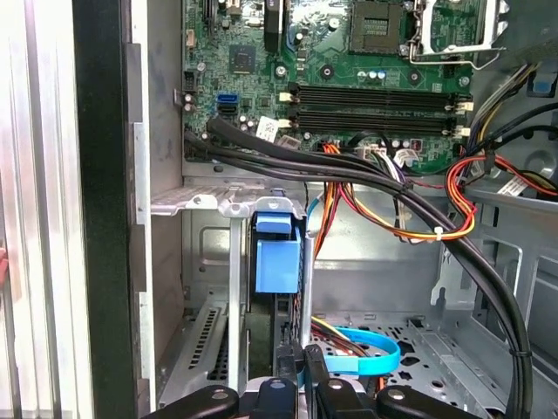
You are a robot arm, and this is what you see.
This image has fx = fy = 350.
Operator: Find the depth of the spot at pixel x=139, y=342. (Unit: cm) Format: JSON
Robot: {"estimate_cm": 16.5}
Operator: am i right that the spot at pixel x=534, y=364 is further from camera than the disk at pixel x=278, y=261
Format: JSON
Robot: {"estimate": true}
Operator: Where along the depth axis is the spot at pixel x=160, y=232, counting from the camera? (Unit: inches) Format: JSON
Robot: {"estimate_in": 10.0}
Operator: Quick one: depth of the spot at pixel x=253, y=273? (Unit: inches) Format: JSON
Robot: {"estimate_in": 6.9}
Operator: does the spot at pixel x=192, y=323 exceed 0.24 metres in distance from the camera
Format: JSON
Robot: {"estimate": true}
